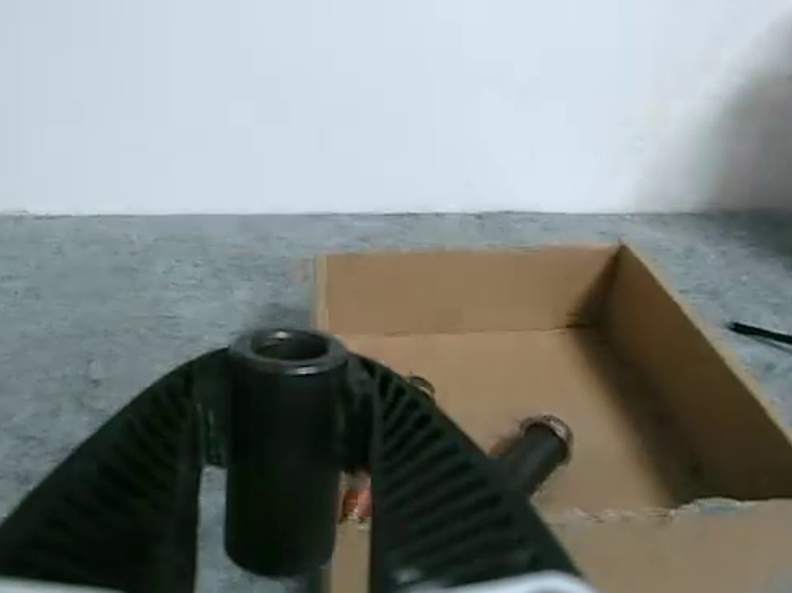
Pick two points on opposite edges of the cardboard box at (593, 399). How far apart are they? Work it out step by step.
True span: about 17.8 cm
Edge pixels: (437, 252), (789, 584)
Apparent span = sqrt((789 - 437)^2 + (584 - 252)^2) = 484 px
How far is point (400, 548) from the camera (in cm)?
8.4
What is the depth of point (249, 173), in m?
0.474
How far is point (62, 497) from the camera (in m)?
0.087
